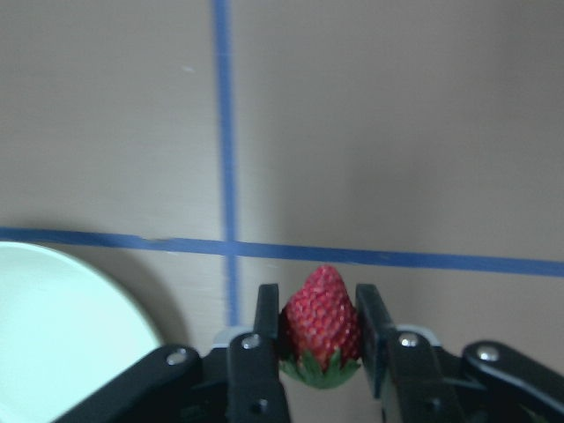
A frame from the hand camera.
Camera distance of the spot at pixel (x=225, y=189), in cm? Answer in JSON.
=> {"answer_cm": 27.0}
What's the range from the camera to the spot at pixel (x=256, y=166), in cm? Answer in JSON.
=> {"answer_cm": 26.3}
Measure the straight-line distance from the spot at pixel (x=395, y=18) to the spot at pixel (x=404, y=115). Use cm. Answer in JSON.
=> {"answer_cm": 5.4}
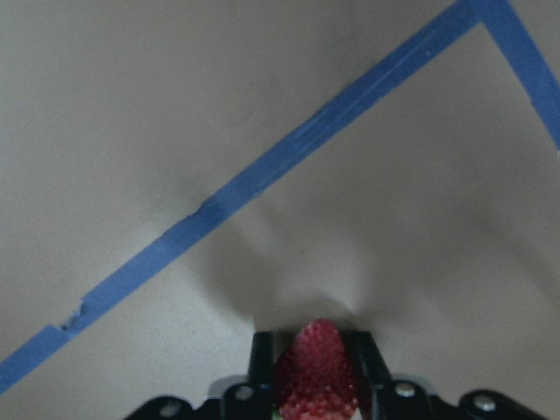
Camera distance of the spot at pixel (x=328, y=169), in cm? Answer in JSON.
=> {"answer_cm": 14.0}
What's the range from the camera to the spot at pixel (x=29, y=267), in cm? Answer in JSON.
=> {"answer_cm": 15.0}
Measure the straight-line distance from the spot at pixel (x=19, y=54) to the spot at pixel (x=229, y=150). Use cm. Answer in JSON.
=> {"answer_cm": 7.7}
